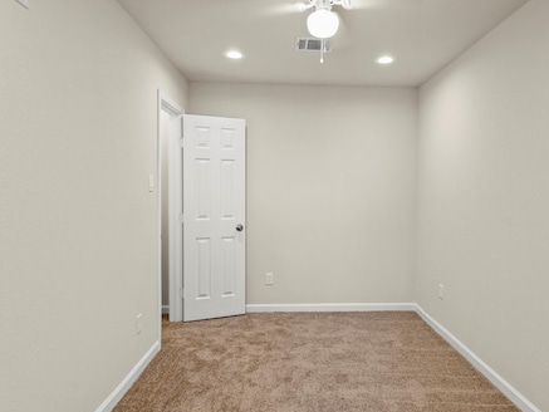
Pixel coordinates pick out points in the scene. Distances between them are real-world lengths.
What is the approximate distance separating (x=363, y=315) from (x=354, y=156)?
5.66 ft

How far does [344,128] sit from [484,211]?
1.84 metres

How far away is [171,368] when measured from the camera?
2880 mm

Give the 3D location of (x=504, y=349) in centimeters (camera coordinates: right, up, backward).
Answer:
(151, -94, -234)

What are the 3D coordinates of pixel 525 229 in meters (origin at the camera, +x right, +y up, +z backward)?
(1.52, -0.14, -2.12)

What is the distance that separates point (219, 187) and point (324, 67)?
160cm

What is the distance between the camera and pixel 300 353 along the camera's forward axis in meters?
3.06

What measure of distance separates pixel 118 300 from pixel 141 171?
89cm

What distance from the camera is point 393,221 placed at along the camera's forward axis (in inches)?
160

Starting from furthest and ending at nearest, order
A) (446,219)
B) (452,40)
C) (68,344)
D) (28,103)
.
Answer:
(446,219) > (452,40) > (68,344) > (28,103)

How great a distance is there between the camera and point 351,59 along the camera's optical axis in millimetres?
3131

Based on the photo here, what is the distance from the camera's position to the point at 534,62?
199cm

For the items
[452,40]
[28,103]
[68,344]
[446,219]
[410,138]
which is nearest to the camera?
[28,103]

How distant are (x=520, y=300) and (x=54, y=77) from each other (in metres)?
2.78

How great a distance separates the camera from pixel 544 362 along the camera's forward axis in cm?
196

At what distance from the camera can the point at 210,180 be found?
152 inches

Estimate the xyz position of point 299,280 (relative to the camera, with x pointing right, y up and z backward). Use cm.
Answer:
(29, -82, -413)

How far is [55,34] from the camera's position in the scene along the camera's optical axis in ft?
5.76

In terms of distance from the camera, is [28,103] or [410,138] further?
[410,138]

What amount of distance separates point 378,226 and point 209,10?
2758mm

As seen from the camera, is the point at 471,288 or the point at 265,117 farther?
the point at 265,117

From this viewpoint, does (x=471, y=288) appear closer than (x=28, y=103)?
No

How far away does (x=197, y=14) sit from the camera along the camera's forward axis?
2416mm
